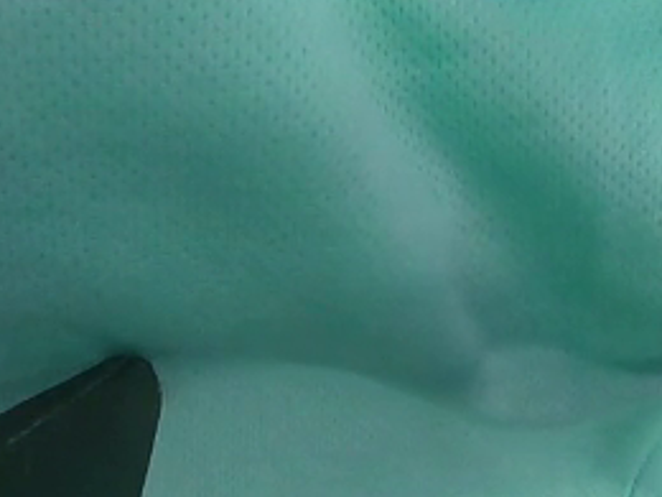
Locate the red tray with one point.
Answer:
Not in view
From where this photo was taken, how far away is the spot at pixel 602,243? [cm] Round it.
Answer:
15
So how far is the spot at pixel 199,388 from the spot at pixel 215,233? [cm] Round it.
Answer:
3
